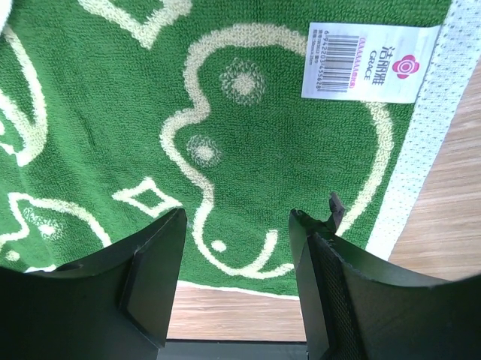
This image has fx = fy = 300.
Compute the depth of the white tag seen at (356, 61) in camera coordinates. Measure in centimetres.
12.2
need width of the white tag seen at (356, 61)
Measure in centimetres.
3.1
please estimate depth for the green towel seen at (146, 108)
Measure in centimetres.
15.4
